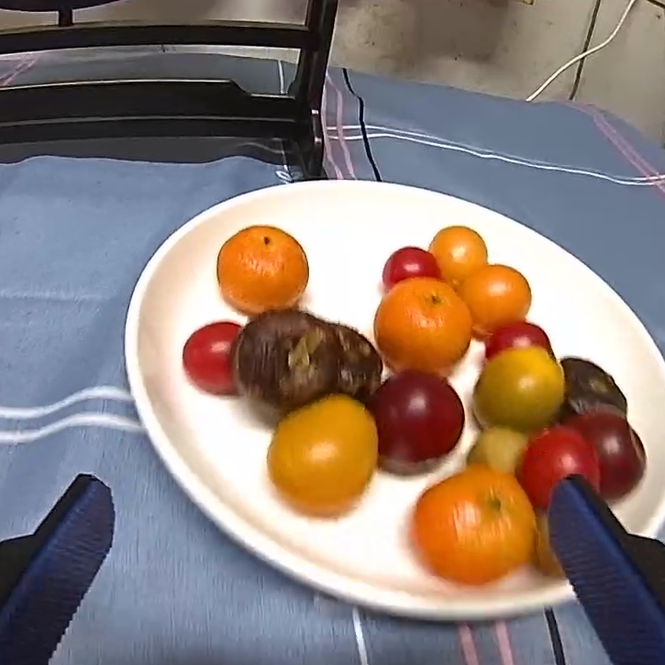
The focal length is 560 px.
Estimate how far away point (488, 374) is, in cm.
22.8
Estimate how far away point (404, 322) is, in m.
0.241
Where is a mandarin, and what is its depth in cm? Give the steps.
Position in the image: (262, 267)
Edges: (216, 279), (307, 258)
Apparent size = sqrt((307 - 216)^2 + (279 - 258)^2) = 93 px
Real size ≈ 4.4 cm
Depth = focal length * real size / apparent size = 560 * 4.4 / 93 = 26.5 cm
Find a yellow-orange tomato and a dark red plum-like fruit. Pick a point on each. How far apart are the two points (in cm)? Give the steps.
Yellow-orange tomato: pixel (322, 453), depth ≈ 18.2 cm
Dark red plum-like fruit: pixel (416, 418), depth ≈ 20.1 cm
Gap in the image plane ≈ 3.5 cm
Depth gap = 20.1 - 18.2 = 1.9 cm
Distance = sqrt(gap in the image plane^2 + depth gap^2) = sqrt(3.5^2 + 1.9^2) = 4.0 cm
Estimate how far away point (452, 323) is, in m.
0.242
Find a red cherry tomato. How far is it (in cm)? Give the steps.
Position in the image: (213, 357)
Edges: (208, 394), (213, 322)
Apparent size = sqrt((213 - 208)^2 + (394 - 322)^2) = 72 px
Real size ≈ 3.0 cm
Depth = focal length * real size / apparent size = 560 * 3.0 / 72 = 23.3 cm
